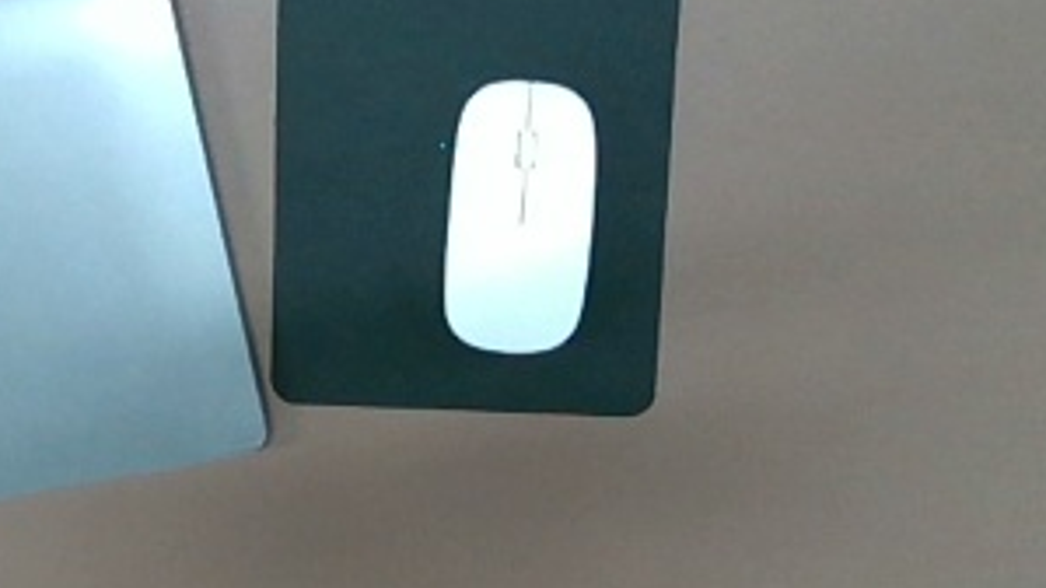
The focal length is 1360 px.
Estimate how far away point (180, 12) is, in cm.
55.7
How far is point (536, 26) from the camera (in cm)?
54.9
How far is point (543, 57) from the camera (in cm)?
55.1
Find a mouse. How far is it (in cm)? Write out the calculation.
Location: (523, 155)
Opposite edges: (511, 353), (529, 80)
Size in the image = sqrt((529 - 511)^2 + (353 - 80)^2) = 274 px
Actual size: about 11.4 cm
Distance from the camera = focal length * actual size / size in the image = 1360 * 11.4 / 274 = 56.6 cm
